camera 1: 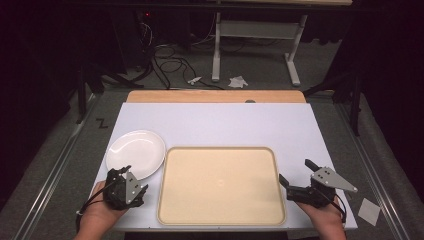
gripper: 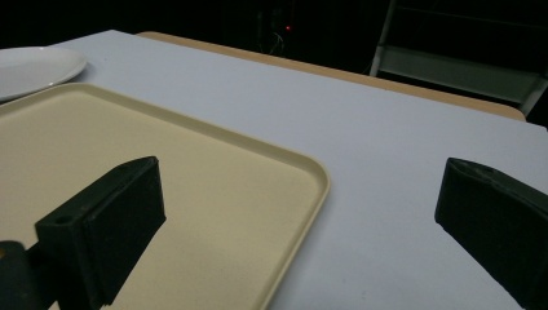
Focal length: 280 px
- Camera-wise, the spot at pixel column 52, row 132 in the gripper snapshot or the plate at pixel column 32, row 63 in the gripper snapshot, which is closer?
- The spot at pixel column 52, row 132 in the gripper snapshot
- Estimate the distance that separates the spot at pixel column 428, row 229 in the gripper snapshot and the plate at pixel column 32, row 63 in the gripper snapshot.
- About 566 mm
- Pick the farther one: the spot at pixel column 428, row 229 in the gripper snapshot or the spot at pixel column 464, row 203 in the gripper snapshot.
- The spot at pixel column 428, row 229 in the gripper snapshot
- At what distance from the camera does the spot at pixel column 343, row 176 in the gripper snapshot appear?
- About 269 mm
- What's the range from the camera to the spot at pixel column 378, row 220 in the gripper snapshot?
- About 231 mm
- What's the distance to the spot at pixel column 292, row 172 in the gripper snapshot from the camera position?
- About 266 mm
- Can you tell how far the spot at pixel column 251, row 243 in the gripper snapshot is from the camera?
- About 205 mm
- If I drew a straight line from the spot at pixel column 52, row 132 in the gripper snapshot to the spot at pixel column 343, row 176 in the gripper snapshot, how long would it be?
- About 303 mm
